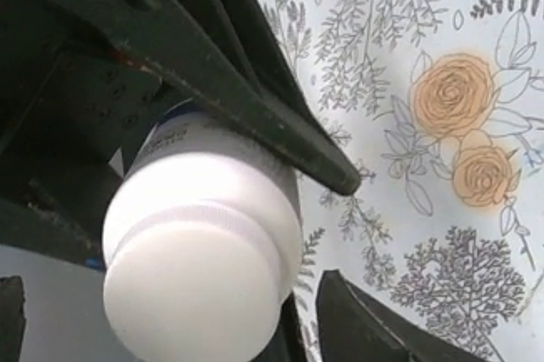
The white bottle is located 21 mm from the end effector's fingertips.
For the fingers to line up with the white cap, the hand should shift 5 mm to the right.
